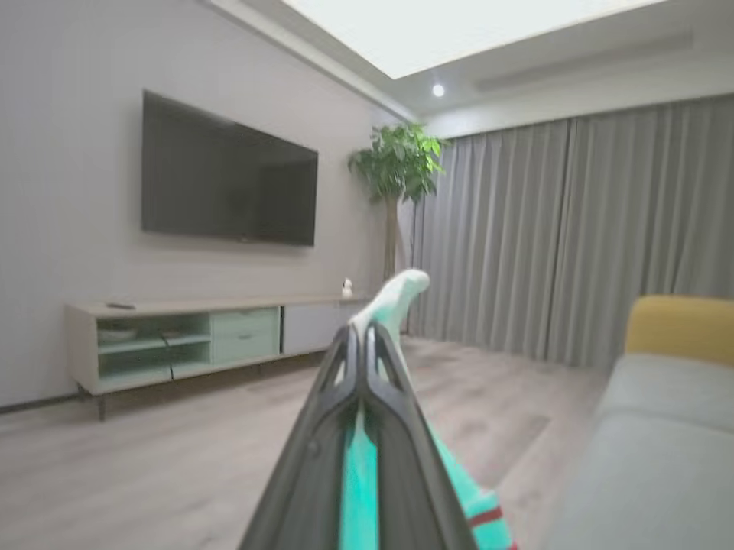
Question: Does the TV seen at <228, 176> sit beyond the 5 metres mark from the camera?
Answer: no

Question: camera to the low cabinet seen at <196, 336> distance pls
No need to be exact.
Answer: about 2.0 metres

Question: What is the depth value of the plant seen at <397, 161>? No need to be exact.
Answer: about 3.2 metres

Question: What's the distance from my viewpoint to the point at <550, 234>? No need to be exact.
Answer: about 3.3 metres

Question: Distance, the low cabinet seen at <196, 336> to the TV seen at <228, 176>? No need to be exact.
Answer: about 1.0 metres

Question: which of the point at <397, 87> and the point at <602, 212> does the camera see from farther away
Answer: the point at <397, 87>

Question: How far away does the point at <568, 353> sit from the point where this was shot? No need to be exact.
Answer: about 3.2 metres

